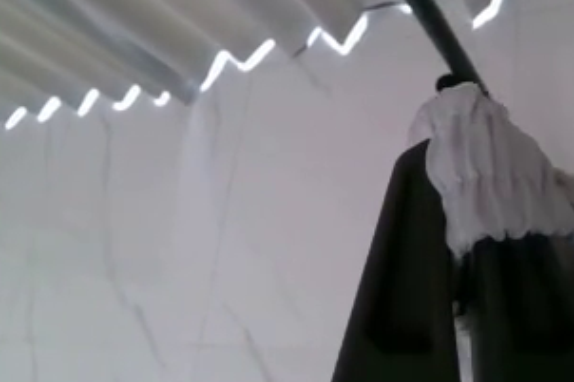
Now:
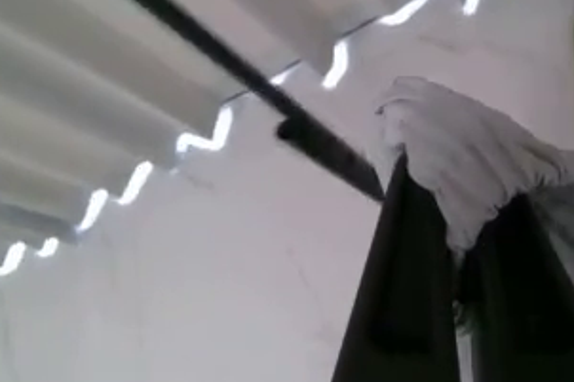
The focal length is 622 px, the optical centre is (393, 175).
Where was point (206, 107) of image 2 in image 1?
[346, 9]
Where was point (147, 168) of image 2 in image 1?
[271, 44]
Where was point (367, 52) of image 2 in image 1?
[526, 2]
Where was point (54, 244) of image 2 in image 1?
[166, 96]
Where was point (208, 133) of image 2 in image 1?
[340, 36]
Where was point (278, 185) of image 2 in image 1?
[393, 108]
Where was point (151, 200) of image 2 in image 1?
[265, 81]
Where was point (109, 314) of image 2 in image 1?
[200, 178]
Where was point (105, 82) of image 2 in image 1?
out of view
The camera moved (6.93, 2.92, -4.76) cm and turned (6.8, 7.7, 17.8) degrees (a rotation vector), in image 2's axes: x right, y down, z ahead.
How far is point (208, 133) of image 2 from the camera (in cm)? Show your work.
In image 1: (340, 36)
Lens distortion: small
With the camera's turn undone = (340, 36) rotated by (-6.8, -7.7, -17.8) degrees = (228, 144)
Shift in x = 228 - 208 = 20 px
Pixels from centre = 228 - 393 = -165 px
Depth = (focal length * move right - pixels from centre * move ahead) / shift = (622 * 6.93 - (-165) * (-4.76)) / 20 = (4310.46 - 785.4) / 20 = 3525.06 / 20 = 176.3 cm
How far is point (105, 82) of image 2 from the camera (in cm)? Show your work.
In image 1: out of view, so can't triangulate
Estimated depth ≈ 147.3 cm
